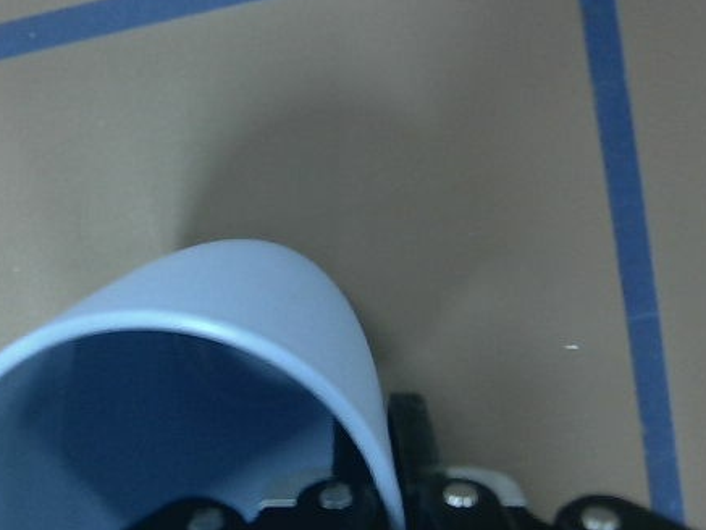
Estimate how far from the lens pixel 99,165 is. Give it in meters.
About 0.219 meters.
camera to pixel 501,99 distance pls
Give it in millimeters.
The depth is 212 millimeters.
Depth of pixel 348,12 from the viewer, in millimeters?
208 millimeters, roughly.
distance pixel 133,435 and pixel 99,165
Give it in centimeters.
It comes to 7.9 centimeters.
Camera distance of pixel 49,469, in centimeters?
Around 16.2 centimeters.
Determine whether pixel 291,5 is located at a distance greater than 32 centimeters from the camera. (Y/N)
N
